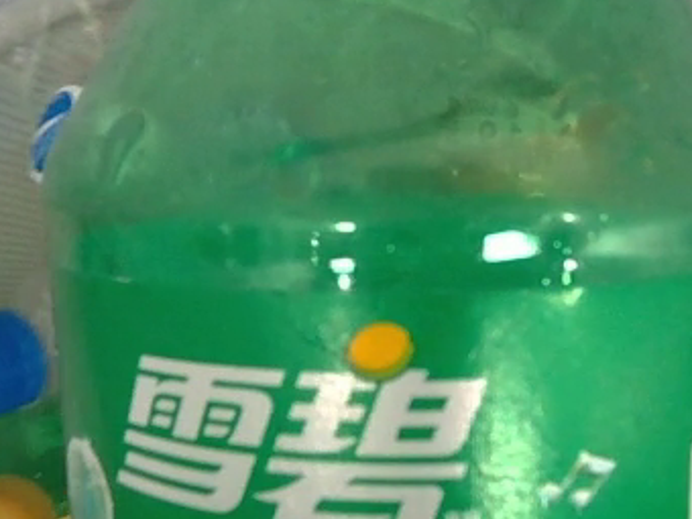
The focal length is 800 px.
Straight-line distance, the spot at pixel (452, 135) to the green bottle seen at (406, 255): 1 centimetre.
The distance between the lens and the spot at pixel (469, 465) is 5 centimetres.
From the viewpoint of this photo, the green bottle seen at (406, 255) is 5 centimetres away.
